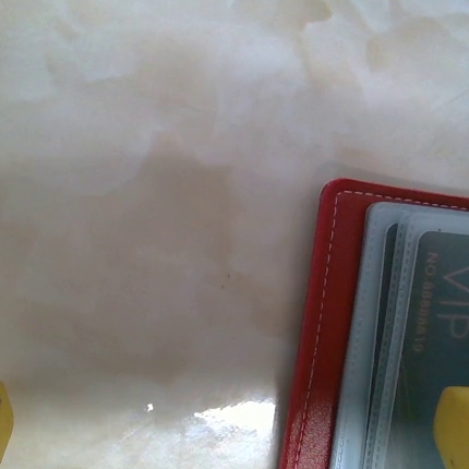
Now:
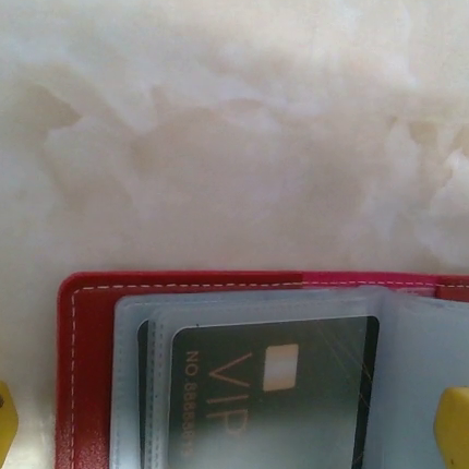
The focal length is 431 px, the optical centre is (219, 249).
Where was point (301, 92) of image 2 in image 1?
out of view
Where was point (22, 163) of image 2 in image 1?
[282, 47]
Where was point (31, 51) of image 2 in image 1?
out of view
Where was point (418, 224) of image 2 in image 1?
out of view
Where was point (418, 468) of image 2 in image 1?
out of view
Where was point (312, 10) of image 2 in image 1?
out of view
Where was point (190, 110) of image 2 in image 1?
[419, 19]
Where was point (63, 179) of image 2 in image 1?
[312, 65]
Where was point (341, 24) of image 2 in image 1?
out of view
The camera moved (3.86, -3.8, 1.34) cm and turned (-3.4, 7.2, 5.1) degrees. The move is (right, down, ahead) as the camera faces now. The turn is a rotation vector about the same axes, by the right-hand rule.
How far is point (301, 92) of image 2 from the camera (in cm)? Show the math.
Match in image 1: out of view, so can't triangulate
Estimated depth ≈ 10.5 cm
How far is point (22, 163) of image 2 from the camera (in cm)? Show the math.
Match in image 1: (282, 47)
Lens distortion: small
With the camera's turn undone = (282, 47) rotated by (3.4, -7.2, -5.1) degrees = (209, 14)
Parallax in x = 209 - 22 = 187 px
Pixels from centre = 209 - 219 = -10 px
Depth = (focal length * move right - pixels from centre * move ahead) / parallax = (431 * 3.86 - (-10) * 1.34) / 187 = (1663.66 - (-13.4)) / 187 = 1677.06 / 187 = 9.0 cm
